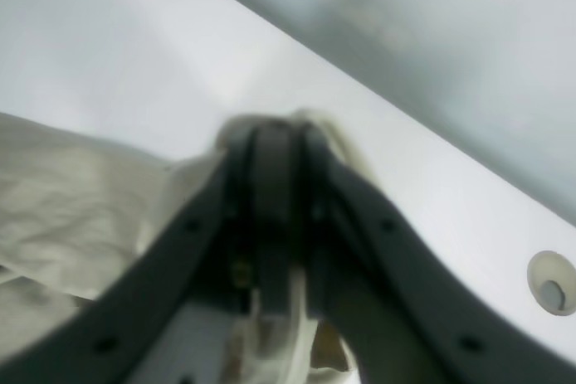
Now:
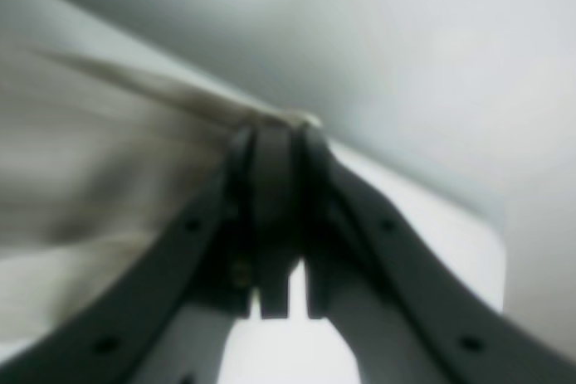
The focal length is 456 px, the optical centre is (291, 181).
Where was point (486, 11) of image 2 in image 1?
out of view
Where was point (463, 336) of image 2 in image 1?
on the gripper
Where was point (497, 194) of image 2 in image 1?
out of view
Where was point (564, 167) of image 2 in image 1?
out of view
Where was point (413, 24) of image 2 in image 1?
out of view
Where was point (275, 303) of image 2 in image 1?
on the gripper
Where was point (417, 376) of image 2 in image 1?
on the gripper
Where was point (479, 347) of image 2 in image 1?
on the gripper
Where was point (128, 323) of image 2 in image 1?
on the gripper
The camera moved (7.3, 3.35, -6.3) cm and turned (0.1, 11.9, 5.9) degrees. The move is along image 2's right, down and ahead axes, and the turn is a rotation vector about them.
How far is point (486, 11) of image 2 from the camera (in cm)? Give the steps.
Match in image 1: out of view, so can't triangulate
Estimated depth ≈ 53.8 cm
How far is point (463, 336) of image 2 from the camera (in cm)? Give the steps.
Match in image 1: it moves with the camera, so can't triangulate
Estimated depth ≈ 6.0 cm
